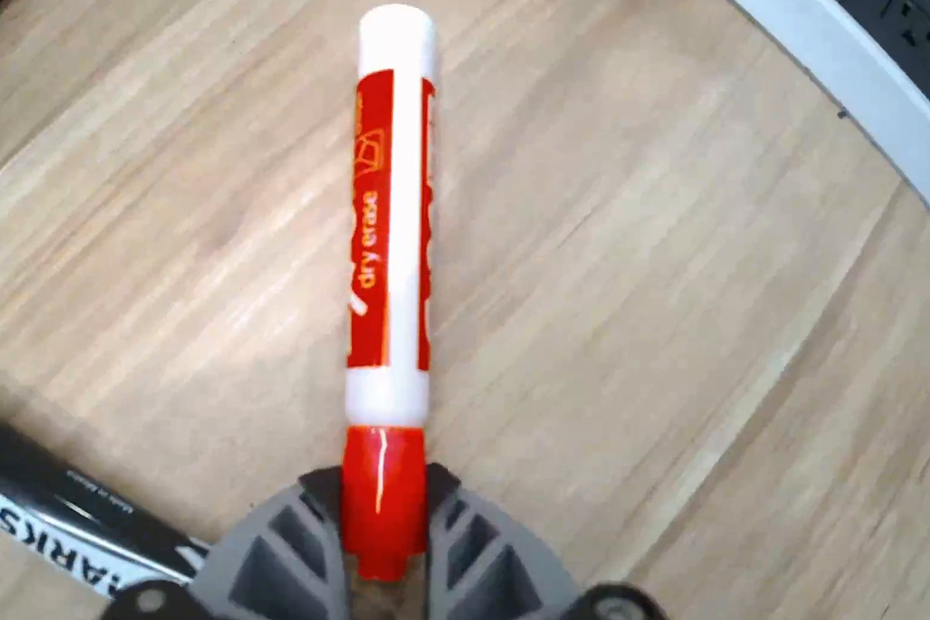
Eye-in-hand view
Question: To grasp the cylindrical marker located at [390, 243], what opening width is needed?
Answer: ~0.6 inches

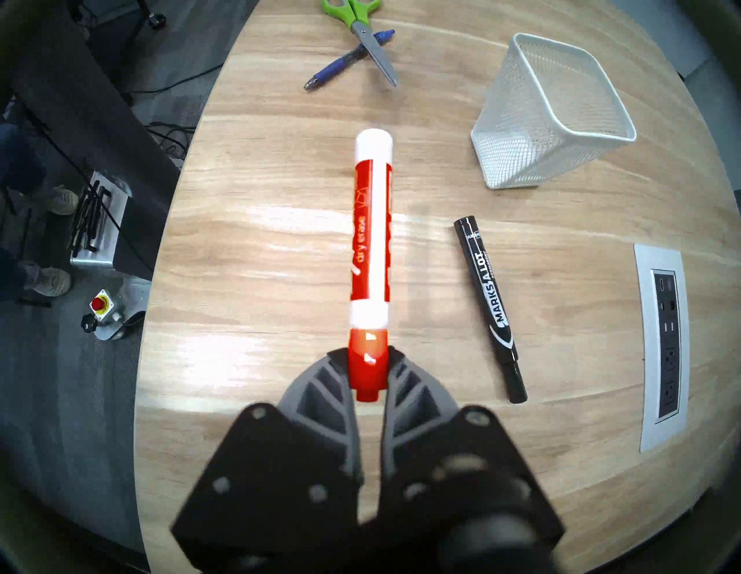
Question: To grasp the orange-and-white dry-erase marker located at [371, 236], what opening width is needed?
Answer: ~0.6 inches

